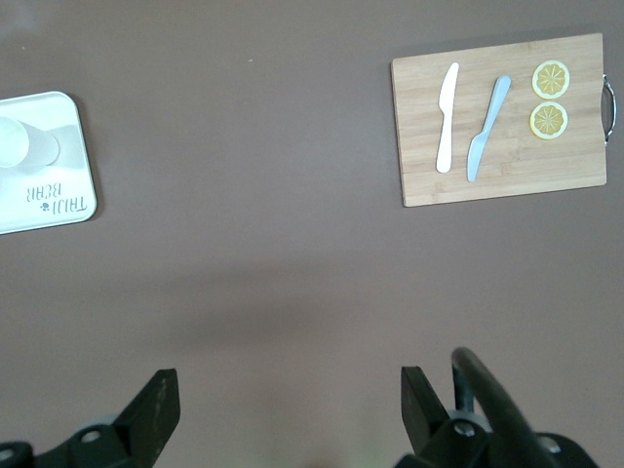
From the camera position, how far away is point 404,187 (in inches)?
24.64

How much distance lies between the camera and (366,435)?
682mm

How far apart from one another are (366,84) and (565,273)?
1.537 ft

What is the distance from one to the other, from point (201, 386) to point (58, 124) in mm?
521

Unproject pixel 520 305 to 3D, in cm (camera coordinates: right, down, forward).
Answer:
(35.7, 12.2, 65.0)

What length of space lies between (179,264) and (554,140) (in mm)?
662

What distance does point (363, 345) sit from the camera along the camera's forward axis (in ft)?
2.184

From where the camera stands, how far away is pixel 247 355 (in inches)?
26.54

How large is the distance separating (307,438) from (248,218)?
41.4 centimetres

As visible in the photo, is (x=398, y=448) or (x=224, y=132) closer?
(x=224, y=132)

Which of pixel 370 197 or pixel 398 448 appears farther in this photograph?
pixel 398 448

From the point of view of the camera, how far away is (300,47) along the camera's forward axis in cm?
61.8

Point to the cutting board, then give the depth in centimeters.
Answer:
(499,117), 60.8 centimeters

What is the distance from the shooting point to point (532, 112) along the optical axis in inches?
23.84

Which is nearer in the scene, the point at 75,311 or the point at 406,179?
the point at 406,179

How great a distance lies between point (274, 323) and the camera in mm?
667

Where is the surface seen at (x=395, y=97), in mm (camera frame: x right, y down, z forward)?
(132, -226, 612)

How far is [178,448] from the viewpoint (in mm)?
696
